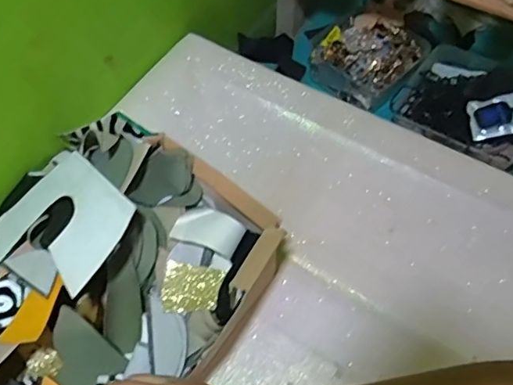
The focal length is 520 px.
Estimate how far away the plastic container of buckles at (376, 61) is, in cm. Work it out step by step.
Opposite edges: (397, 21), (335, 95)
True size ≈ 16.8 cm
Size in the image = sqrt((397 - 335)^2 + (95 - 21)^2) = 97 px
Distance = focal length * true size / size in the image = 520 * 16.8 / 97 = 90.1 cm
